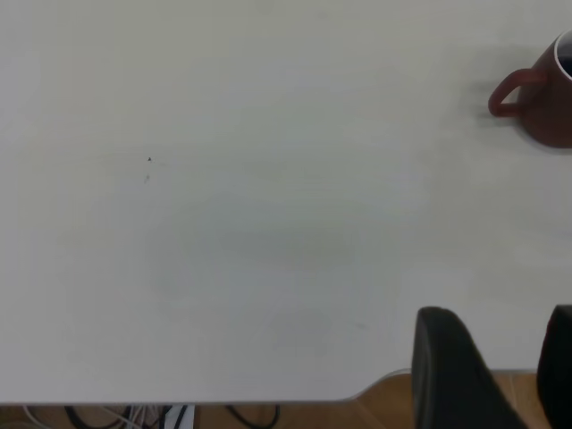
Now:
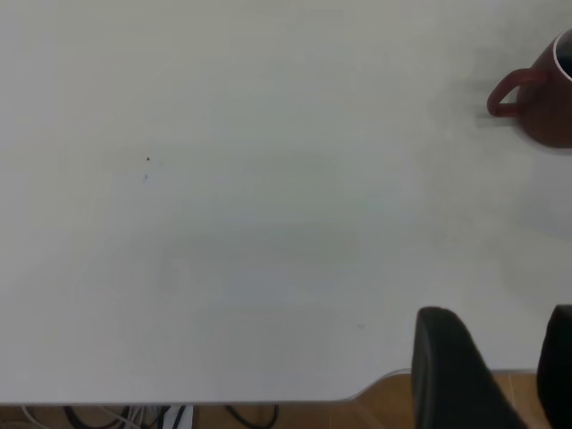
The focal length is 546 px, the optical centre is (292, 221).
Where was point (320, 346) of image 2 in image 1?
[320, 346]
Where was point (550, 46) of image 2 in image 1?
[552, 46]
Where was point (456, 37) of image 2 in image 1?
[457, 37]
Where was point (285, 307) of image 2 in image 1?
[285, 307]
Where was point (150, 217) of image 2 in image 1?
[151, 217]
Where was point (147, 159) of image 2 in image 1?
[148, 160]
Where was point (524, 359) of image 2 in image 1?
[524, 360]
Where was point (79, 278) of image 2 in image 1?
[79, 278]
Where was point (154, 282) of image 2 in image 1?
[154, 282]
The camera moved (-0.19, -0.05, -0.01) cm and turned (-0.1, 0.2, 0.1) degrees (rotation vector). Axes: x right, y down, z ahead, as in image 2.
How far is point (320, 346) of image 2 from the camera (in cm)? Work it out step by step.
In image 1: (320, 346)
Lens distortion: small
Corrected for the turn = (320, 346) rotated by (0.1, -0.2, -0.1) degrees = (318, 345)
Parallax in x = 318 - 320 = -2 px, too small to triangulate
Depth by eye ~ 47.9 cm
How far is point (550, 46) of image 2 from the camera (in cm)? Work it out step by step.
In image 1: (552, 46)
Lens distortion: small
Corrected for the turn = (552, 46) rotated by (0.1, -0.2, -0.1) degrees = (550, 45)
Parallax in y = 45 - 46 = -1 px, too small to triangulate
Depth by eye ~ 50.8 cm
